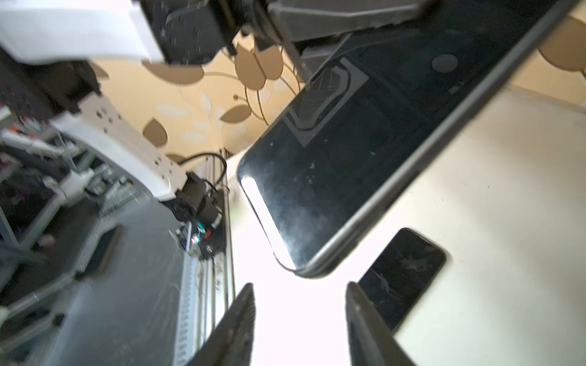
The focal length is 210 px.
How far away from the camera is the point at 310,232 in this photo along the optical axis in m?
0.078

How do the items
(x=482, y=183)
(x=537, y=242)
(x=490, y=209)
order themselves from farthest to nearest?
(x=482, y=183) > (x=490, y=209) > (x=537, y=242)

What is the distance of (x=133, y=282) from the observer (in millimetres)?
526

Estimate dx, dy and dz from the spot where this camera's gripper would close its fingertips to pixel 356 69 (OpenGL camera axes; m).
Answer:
(0.028, 0.100, -0.004)

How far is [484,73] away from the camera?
6.7 cm

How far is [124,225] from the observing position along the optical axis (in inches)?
27.92

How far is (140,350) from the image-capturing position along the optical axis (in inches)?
16.02

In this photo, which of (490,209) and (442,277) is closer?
(442,277)

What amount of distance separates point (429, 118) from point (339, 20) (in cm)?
7.2

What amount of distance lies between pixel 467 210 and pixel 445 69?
14.00 inches

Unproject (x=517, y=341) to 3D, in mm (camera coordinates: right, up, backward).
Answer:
(249, -176, -235)

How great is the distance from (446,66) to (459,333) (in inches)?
12.62

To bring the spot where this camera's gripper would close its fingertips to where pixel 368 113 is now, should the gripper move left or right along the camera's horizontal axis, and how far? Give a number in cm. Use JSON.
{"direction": "right", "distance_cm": 2.9}

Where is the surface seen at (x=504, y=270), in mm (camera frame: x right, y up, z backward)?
(275, -117, -276)

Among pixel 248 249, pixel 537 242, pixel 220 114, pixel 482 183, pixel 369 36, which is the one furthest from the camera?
pixel 220 114

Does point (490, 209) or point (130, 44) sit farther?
point (490, 209)

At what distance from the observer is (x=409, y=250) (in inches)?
12.85

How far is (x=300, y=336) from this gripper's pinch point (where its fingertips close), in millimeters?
290

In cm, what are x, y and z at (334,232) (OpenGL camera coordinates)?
(1.2, -1.8, -7.3)

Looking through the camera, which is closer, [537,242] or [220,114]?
[537,242]

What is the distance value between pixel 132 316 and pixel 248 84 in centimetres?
65.4

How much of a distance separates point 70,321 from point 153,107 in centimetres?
57.6

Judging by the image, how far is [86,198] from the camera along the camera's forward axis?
1.029 meters

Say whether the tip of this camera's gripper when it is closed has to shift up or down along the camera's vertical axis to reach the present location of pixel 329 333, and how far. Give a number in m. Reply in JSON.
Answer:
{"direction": "down", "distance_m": 0.169}

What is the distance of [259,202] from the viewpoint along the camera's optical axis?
96 mm

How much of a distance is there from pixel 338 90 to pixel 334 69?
0.015 meters

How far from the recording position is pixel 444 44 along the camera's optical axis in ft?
0.260
